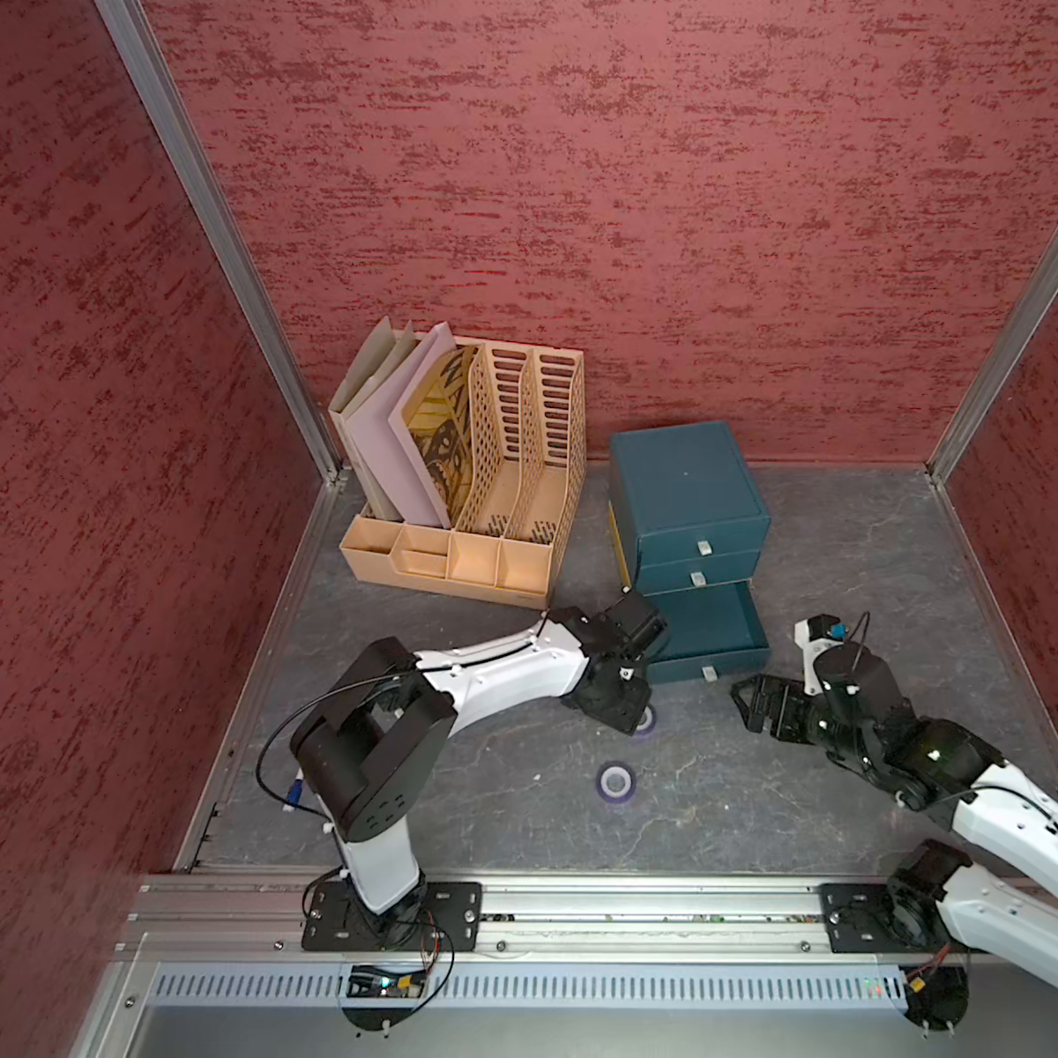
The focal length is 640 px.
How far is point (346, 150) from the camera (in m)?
0.83
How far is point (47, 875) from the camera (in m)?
0.64
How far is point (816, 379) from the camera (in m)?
1.12
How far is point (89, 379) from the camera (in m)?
0.69
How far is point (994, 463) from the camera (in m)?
1.11
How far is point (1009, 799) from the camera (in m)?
0.52
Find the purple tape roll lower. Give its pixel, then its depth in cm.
(615, 782), 85.7 cm
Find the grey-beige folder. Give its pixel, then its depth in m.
(387, 346), 0.968 m
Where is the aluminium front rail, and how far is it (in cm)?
(546, 944), 74.8 cm
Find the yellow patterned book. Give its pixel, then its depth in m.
(439, 419), 1.006 m
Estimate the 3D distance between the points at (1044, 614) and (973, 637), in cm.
10.9
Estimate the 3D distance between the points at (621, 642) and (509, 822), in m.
0.32
